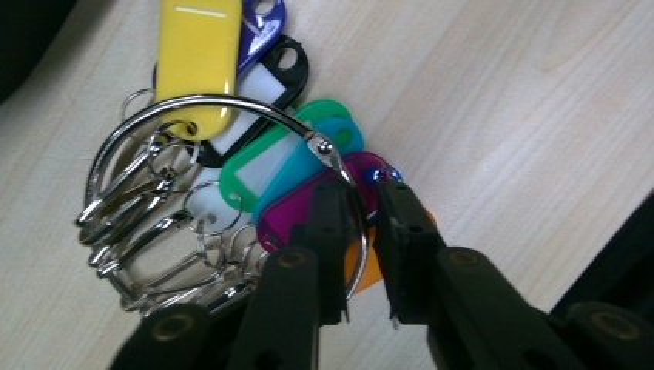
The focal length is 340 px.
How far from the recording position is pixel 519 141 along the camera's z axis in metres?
0.123

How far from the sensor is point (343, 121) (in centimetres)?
10.5

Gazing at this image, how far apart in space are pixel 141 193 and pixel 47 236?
0.037 m

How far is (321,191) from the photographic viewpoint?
0.290ft

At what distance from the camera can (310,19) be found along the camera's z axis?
10.4cm

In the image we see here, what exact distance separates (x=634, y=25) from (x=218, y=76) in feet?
0.475

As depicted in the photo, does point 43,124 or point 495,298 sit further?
point 43,124

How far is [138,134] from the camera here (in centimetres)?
10.2

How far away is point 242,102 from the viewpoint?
94 mm

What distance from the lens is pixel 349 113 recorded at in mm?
108

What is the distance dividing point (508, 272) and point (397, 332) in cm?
5.1

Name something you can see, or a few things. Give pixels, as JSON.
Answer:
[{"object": "large silver key ring", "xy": [239, 102]}]

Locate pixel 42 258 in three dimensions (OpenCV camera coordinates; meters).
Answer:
(-0.094, 0.024, 0.110)

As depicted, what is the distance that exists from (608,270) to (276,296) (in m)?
0.222

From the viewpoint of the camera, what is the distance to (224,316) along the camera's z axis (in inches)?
2.39

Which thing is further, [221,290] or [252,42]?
[221,290]

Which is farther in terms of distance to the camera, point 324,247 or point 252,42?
point 252,42

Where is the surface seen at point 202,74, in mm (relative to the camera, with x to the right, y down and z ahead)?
(-35, -31, 93)
